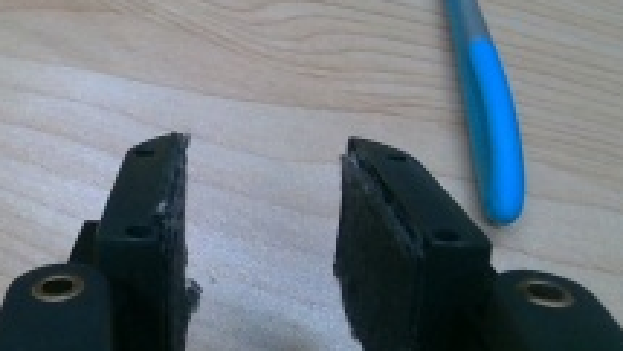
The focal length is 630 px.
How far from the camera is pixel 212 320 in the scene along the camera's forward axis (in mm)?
128

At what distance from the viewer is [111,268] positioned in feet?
0.237

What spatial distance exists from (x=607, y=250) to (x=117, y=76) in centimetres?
12.2

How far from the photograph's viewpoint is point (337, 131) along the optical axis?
15.8 centimetres

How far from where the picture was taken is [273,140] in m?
0.154

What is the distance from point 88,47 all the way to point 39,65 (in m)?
0.014

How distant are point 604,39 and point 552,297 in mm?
132

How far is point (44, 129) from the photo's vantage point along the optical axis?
0.147 metres

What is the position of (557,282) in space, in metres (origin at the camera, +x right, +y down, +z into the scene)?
(0.027, 0.012, 0.077)

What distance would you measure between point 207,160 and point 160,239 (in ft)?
0.248

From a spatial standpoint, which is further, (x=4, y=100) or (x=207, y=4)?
(x=207, y=4)

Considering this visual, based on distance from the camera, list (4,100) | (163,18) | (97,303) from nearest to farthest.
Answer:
(97,303) → (4,100) → (163,18)

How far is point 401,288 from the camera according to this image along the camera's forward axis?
0.080 m

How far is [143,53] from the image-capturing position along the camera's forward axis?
0.537 feet

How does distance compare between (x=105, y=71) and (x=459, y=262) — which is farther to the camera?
(x=105, y=71)

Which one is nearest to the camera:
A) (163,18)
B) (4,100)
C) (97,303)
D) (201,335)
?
(97,303)

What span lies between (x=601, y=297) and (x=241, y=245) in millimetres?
76

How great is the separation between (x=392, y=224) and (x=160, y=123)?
0.283 feet

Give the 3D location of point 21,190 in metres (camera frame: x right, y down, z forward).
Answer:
(-0.067, 0.003, 0.138)

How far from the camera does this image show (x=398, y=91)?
16.7 centimetres

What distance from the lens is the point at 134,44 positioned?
165 millimetres

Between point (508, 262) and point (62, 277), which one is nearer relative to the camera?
point (62, 277)

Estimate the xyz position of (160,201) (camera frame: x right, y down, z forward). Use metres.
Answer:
(-0.020, 0.003, 0.081)
